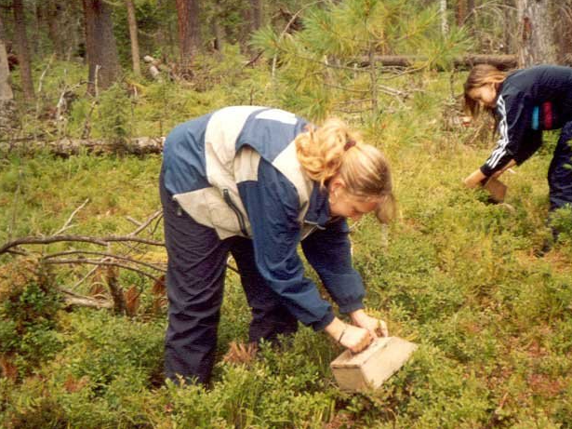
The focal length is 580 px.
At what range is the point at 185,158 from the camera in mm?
2971

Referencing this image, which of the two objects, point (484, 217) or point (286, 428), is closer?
point (286, 428)

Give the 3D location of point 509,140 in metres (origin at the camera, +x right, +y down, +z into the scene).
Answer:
(1.79, -0.59, 4.60)

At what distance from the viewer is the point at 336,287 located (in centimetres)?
315

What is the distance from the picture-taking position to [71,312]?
14.0 feet

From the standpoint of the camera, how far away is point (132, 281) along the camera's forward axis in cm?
468

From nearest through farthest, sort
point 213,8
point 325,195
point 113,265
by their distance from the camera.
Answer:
point 325,195 → point 113,265 → point 213,8

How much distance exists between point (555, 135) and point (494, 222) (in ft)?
5.58

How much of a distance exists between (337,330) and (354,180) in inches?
29.9

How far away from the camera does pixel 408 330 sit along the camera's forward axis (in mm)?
3428

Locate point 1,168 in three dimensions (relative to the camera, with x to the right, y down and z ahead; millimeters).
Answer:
(-3613, -575, 7631)

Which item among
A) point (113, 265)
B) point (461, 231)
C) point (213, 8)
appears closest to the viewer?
point (113, 265)

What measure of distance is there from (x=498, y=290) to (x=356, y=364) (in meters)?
1.62

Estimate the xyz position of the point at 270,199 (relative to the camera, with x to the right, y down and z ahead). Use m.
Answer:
(-0.07, -0.07, 2.58)

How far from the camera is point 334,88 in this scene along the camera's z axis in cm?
517

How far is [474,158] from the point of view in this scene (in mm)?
6747

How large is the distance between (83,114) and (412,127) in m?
6.86

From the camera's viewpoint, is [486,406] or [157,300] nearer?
[486,406]

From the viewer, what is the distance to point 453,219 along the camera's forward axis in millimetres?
4976

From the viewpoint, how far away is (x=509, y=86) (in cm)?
462

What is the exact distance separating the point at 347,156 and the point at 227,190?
62cm

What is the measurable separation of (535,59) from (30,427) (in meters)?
6.56
